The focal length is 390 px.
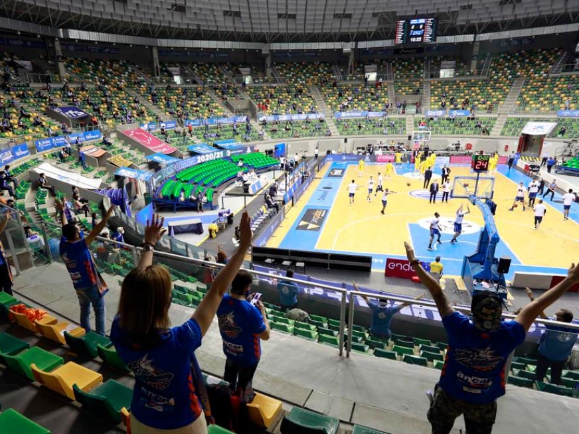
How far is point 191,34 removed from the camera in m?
45.2

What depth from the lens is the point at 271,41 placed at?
50990 millimetres

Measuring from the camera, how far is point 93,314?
5.78 meters

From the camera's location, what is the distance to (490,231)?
1211 centimetres

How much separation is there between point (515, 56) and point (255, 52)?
32.9 m

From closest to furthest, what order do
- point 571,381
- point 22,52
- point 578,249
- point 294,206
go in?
point 571,381
point 578,249
point 294,206
point 22,52

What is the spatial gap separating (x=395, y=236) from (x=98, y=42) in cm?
3898

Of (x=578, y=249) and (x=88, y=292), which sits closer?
(x=88, y=292)

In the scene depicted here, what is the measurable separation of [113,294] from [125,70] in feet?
143

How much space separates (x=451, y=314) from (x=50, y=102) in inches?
1379

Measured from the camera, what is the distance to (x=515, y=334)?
283 centimetres

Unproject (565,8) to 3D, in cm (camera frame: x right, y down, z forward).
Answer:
(2779, -2115, 4207)

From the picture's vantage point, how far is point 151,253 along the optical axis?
8.83ft

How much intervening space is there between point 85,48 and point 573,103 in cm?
5119

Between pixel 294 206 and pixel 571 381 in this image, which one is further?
pixel 294 206

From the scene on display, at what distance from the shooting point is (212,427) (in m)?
3.10

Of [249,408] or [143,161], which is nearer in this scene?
[249,408]

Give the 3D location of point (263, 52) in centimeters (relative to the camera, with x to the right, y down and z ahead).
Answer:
(-355, -2178, 5141)

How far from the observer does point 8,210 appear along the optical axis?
7509 millimetres

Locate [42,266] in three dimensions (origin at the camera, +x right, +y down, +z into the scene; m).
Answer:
(-5.26, 1.05, 7.77)

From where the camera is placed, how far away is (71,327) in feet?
16.8

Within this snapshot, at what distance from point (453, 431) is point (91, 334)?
4.24m

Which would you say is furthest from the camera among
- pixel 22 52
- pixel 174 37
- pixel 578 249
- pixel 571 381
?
pixel 174 37
